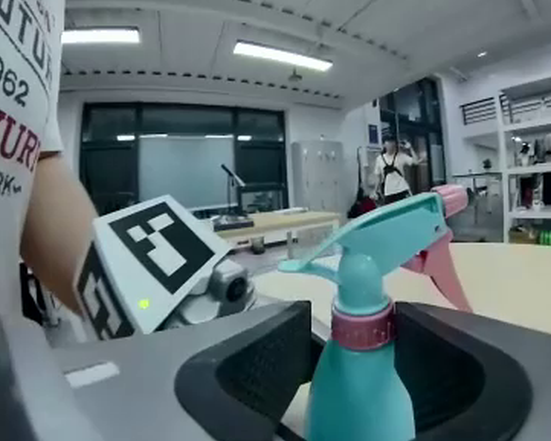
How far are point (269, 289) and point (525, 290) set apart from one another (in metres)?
0.517

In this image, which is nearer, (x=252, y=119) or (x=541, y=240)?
(x=541, y=240)

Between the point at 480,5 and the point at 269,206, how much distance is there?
4392mm

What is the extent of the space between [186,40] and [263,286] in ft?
10.272

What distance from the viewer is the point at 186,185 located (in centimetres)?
399.6

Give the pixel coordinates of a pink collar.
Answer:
[360, 325]

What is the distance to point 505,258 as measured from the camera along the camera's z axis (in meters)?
0.370

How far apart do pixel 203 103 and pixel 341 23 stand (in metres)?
2.618

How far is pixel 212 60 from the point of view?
112.77 inches

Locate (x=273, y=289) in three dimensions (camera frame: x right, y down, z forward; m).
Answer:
(-0.007, 0.153, 0.526)

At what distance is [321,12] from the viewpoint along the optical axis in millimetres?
1820

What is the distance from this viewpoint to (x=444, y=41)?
185.5cm

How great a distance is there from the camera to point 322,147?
379.3 cm

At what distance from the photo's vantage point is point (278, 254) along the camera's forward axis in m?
3.590

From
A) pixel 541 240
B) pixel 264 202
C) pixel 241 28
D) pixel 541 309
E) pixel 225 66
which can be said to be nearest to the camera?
pixel 541 309

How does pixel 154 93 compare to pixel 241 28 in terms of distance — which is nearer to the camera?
pixel 241 28

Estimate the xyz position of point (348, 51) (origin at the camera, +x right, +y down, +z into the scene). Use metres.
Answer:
(0.766, -2.045, 2.231)

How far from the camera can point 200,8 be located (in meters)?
1.653
